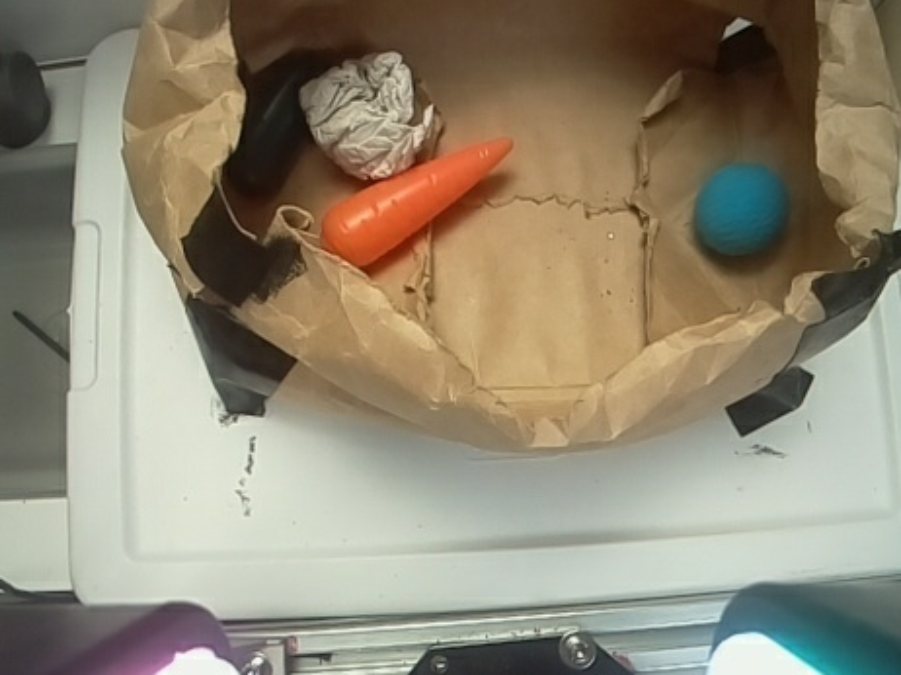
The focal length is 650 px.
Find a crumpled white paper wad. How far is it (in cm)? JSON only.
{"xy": [371, 112], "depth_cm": 28.0}
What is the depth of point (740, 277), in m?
0.294
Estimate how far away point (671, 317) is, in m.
0.293
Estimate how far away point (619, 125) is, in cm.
30.8
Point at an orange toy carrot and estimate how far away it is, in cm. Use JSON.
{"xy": [420, 199], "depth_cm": 28.8}
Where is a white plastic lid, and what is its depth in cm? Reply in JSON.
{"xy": [500, 510], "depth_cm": 29.4}
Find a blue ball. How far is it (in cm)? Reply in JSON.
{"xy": [744, 207], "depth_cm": 27.2}
